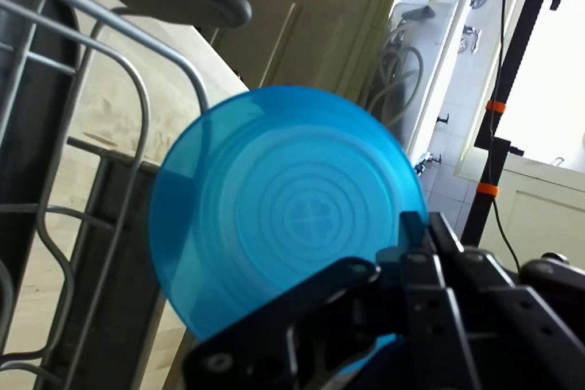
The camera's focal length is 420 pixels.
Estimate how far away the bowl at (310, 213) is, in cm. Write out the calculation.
Actual size ≈ 11.3 cm
Opposite edges: (150, 249), (393, 138)
Apparent size = √((393 − 150)² + (249 − 138)²) = 267 px
Distance = focal length × actual size ÷ apparent size = 420 × 11.3 ÷ 267 = 17.8 cm
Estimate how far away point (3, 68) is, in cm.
19.1
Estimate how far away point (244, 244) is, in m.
0.183
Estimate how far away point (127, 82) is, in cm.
30.3
